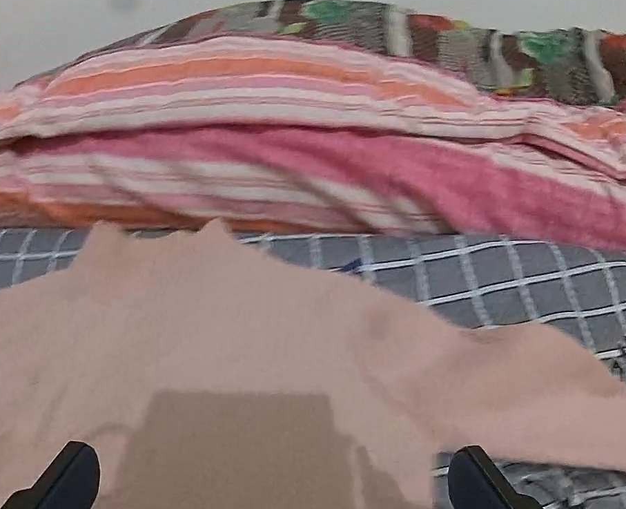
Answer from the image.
| the point at <350, 100> rearward offset from the point at <373, 492> | 8 inches. |
| Distance (the point at <488, 139>, the point at <373, 492>) | 13 inches. |
| the point at <313, 426>-the point at <608, 161> closer to camera | The point at <313, 426>. |
| the point at <304, 43> depth from viewpoint | 17 inches. |
| the point at <181, 152> z-depth | 15 inches. |
| the point at <488, 139> depth | 15 inches. |
